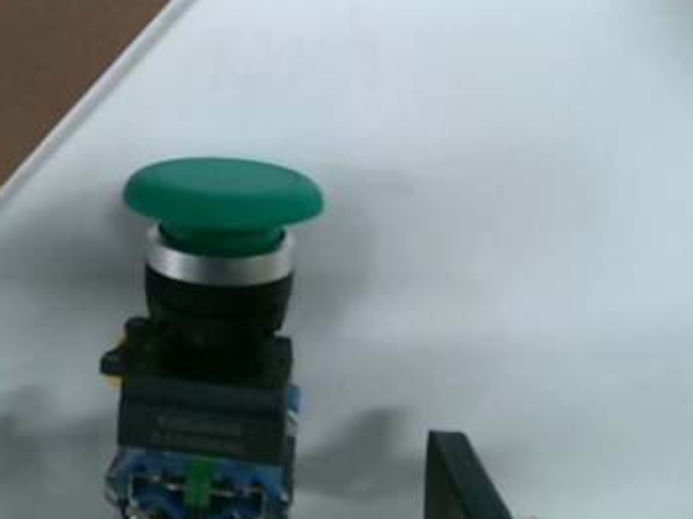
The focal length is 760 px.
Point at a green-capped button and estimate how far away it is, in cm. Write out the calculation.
Position in the image: (219, 207)
Edges: (130, 207), (321, 207)
Size in the image = 321 - 130 = 191 px
True size ≈ 4.1 cm
Depth = focal length * true size / size in the image = 760 * 4.1 / 191 = 16.3 cm
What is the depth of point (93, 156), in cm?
19.1
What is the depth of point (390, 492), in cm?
19.9
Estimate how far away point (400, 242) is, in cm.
18.7
